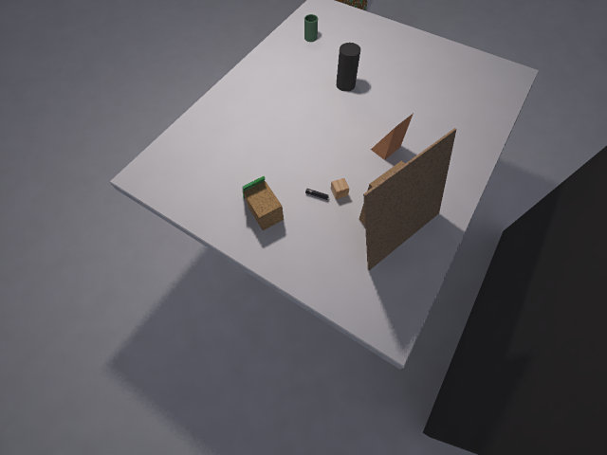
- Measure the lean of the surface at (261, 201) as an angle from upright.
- 90°
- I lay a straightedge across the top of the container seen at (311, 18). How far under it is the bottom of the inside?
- 2 inches
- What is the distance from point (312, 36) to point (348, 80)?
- 8 inches
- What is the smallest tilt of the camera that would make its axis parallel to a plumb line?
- 27°
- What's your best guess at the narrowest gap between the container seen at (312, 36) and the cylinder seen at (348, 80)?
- 6 inches
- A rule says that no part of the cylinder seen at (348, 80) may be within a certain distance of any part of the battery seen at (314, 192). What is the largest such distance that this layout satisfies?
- 11 inches
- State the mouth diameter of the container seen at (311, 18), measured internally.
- 1 inch
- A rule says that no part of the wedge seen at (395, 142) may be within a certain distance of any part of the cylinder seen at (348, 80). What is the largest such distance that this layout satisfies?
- 6 inches
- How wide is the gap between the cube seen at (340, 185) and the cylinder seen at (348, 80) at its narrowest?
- 10 inches
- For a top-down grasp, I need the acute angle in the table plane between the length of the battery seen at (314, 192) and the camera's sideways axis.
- 21°
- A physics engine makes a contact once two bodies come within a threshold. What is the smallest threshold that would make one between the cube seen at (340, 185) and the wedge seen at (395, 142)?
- 4 inches
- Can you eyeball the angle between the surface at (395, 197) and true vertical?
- 16°
